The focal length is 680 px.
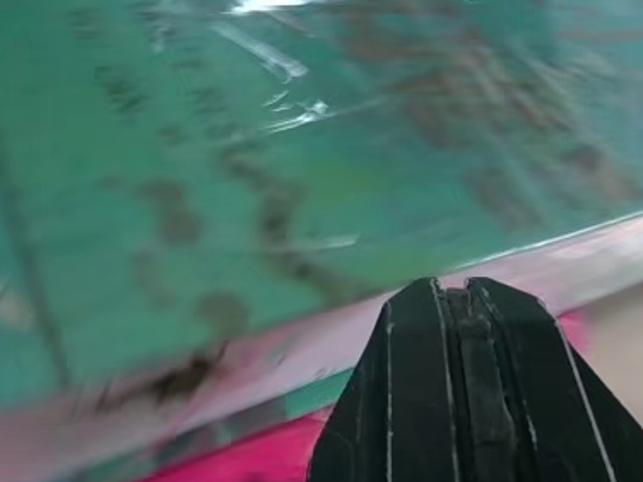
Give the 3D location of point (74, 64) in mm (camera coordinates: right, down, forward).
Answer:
(-45, -33, 129)

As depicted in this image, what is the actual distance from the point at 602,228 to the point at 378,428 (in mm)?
94

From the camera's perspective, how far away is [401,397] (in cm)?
6.6

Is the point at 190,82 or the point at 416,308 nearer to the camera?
the point at 416,308

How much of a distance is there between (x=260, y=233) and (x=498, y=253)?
44mm

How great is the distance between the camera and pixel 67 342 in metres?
0.093

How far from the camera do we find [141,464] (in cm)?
12.4

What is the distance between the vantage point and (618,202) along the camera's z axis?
0.143 m

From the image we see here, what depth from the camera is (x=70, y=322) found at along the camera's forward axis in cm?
9.4

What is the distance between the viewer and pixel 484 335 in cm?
7.4

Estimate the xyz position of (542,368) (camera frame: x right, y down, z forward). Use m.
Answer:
(0.023, 0.013, 0.069)

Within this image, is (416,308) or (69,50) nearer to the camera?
(416,308)

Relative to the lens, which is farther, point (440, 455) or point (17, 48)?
point (17, 48)

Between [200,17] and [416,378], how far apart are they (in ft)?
0.355

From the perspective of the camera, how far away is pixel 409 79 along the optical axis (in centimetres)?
15.1

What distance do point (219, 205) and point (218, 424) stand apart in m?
0.043

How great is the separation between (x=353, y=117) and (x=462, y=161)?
0.96 inches

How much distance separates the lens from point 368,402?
6.9 centimetres

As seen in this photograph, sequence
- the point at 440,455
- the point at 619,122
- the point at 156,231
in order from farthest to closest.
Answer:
the point at 619,122 → the point at 156,231 → the point at 440,455

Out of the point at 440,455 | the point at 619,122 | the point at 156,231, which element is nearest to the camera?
the point at 440,455

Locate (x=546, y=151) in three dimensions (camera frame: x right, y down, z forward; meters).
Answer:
(0.051, -0.020, 0.148)

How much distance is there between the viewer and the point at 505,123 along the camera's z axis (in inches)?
5.92

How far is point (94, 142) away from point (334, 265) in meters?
0.045
